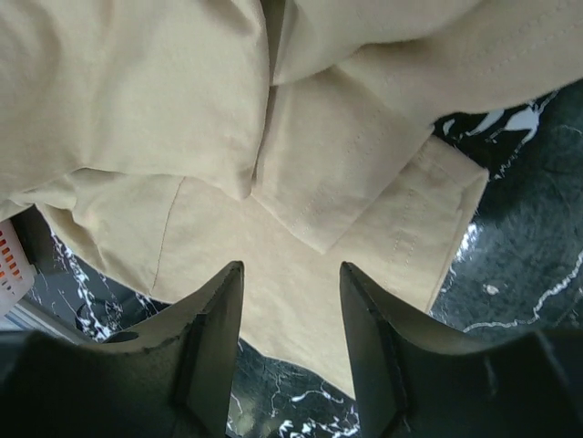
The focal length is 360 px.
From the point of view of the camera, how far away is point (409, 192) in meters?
0.151

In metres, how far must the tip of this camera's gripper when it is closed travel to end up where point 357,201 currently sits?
0.045

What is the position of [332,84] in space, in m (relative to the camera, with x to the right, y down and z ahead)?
(0.015, -0.054, 0.140)

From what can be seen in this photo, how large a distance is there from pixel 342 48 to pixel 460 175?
0.064 metres

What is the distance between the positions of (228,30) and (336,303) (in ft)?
0.483

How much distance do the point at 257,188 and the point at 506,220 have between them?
11.6 cm

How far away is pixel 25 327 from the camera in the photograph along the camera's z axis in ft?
1.726

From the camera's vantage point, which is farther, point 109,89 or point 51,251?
point 51,251

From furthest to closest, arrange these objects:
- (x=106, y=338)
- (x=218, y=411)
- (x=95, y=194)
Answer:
(x=106, y=338)
(x=95, y=194)
(x=218, y=411)

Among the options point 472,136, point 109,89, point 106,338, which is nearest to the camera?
point 472,136

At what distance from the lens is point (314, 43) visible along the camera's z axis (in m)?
0.117

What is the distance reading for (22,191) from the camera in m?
0.200

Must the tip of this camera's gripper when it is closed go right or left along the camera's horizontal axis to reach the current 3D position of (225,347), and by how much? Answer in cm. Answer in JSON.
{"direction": "left", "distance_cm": 2.0}

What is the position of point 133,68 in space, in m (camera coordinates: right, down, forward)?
(-0.074, -0.070, 0.161)

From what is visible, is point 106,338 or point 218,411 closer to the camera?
point 218,411

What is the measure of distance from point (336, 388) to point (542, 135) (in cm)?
19.8

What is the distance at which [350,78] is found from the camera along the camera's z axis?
0.446 feet

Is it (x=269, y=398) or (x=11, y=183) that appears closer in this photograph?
(x=11, y=183)

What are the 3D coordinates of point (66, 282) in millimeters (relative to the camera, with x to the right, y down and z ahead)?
(-247, 64, 381)

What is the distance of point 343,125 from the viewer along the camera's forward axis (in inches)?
5.85

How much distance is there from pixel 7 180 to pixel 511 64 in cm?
24.0

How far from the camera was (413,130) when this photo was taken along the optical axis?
0.447 ft

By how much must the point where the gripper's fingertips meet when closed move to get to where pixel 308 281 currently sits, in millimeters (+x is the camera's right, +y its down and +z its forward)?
(9, 14, 57)

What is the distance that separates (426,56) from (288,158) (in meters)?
0.074

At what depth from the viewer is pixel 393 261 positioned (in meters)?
0.172

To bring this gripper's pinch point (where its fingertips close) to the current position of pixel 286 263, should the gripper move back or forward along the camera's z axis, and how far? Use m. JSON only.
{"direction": "forward", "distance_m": 0.059}

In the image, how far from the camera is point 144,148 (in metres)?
0.198
